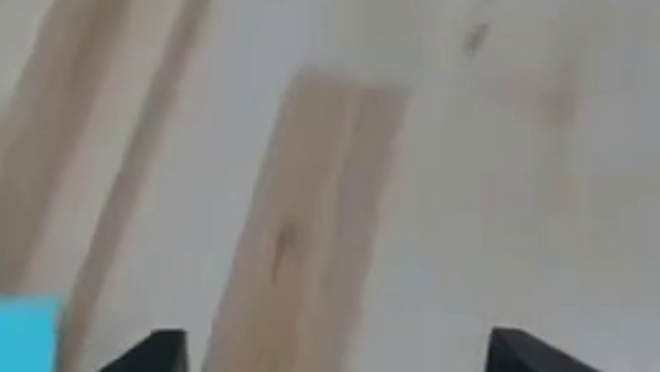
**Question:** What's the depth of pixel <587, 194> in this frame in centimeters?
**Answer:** 26.5 centimetres.

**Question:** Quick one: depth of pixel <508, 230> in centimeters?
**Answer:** 26.0 centimetres.

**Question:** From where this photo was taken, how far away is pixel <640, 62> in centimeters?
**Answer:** 28.4 centimetres.

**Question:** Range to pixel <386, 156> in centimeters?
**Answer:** 27.1 centimetres.

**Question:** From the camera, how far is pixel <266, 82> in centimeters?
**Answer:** 28.3 centimetres.

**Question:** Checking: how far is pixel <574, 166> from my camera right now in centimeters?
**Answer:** 26.8 centimetres.

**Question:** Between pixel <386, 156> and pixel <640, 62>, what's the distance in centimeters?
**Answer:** 9.2 centimetres.

